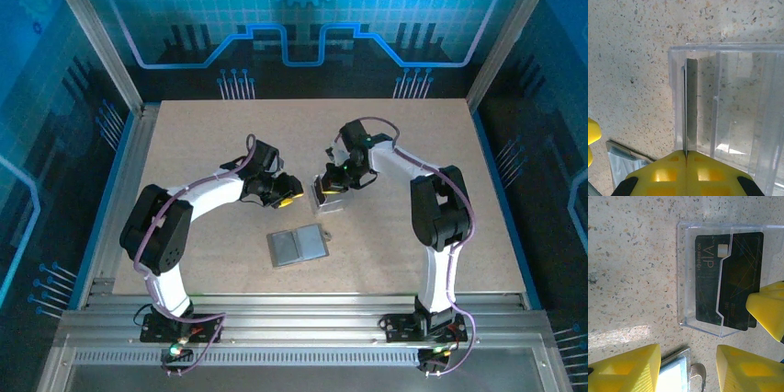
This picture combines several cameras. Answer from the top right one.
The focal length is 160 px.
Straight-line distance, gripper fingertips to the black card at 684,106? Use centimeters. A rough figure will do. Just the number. 3
